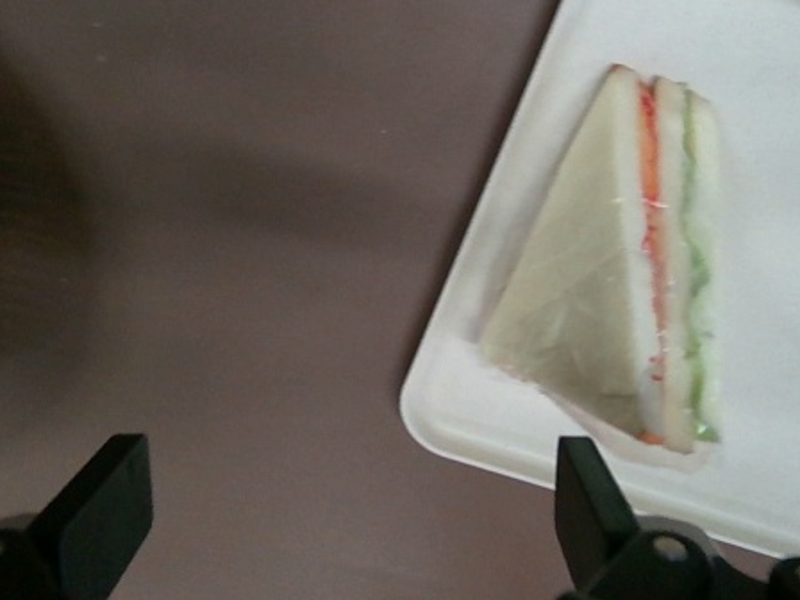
Prompt: Distance of the sandwich from the lens, in centimetres? Digits only.
Response: 24.9

Prompt: Which way should you move, and how far in each direction, so you point directly at the sandwich, in centimetres? Digits only. Positive means right and up.
Response: +9.1, +1.8

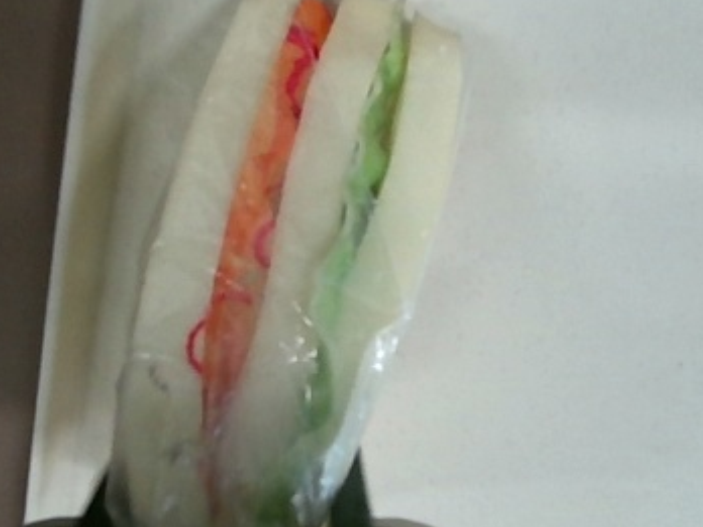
Prompt: Distance of the cream-beige tray @ (659, 140) from the lens, in centimetres? Digits only.
Response: 19.7

Prompt: Which way should you move, and how far in each direction, so you point directly at the cream-beige tray @ (659, 140), in centimetres? Digits only. Use signs: + is right and up.
Response: +10.3, +6.9

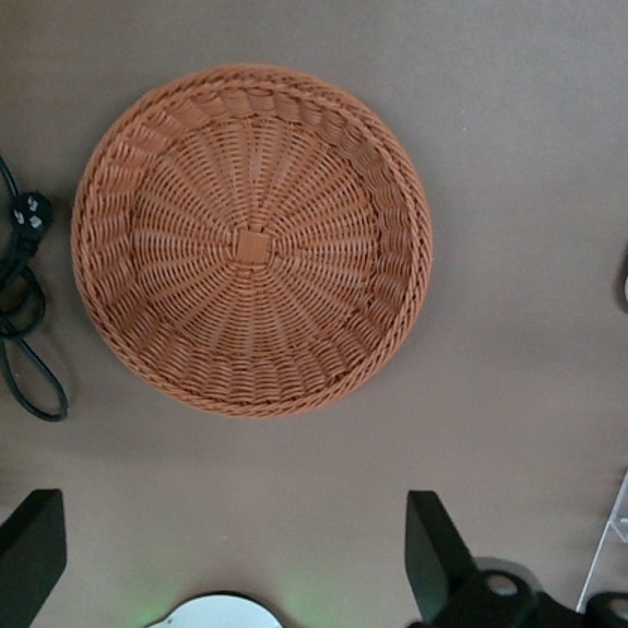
Prompt: Distance of the reddish-brown wicker basket @ (250, 241) from the lens, in centimetres? Digits only.
Response: 50.8

